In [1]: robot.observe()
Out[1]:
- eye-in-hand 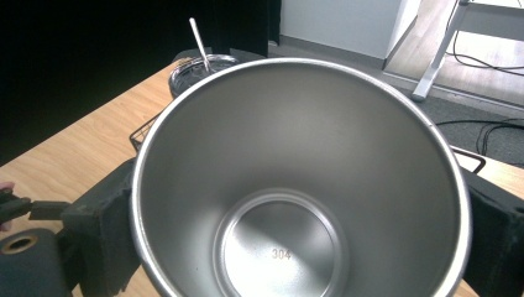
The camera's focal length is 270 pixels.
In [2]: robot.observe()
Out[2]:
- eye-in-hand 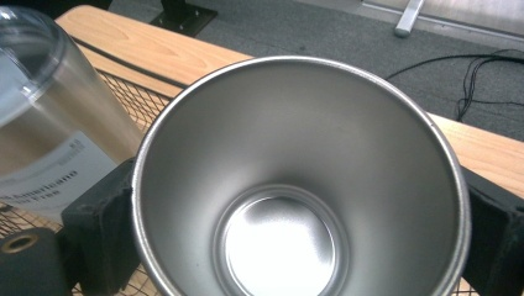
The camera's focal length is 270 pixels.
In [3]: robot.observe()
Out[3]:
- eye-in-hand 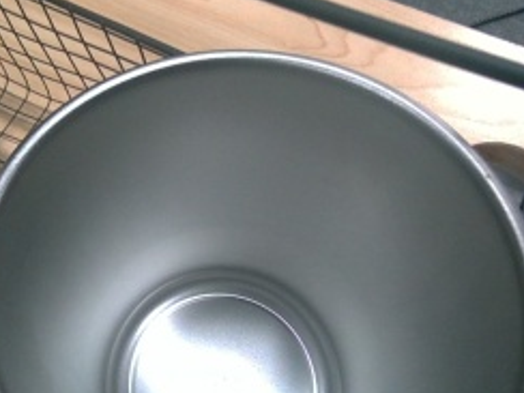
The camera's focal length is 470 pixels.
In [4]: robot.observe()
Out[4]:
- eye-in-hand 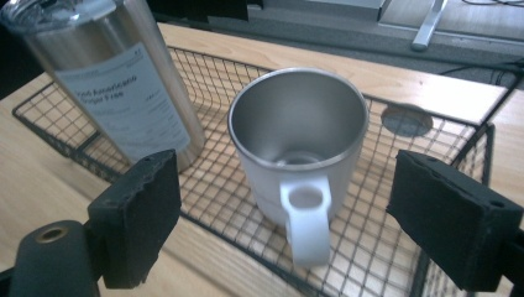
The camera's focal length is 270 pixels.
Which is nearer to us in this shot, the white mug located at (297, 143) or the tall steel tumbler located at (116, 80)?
tall steel tumbler
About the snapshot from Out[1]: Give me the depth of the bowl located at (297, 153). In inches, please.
4.1
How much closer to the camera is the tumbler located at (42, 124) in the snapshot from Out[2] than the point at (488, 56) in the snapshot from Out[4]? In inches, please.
44.6
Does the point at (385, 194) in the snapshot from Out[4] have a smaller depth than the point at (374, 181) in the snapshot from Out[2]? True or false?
false
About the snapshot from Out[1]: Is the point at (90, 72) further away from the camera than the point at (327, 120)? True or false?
true
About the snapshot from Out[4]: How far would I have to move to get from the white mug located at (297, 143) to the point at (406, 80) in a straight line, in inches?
6.8
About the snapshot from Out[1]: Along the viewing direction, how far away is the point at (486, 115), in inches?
55.0
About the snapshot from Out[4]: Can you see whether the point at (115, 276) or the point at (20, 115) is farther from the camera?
point at (20, 115)
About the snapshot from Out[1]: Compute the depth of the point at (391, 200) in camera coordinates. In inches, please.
3.4
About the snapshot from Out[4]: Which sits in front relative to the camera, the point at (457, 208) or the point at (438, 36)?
point at (457, 208)
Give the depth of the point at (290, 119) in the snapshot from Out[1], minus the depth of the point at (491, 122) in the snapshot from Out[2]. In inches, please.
-36.7
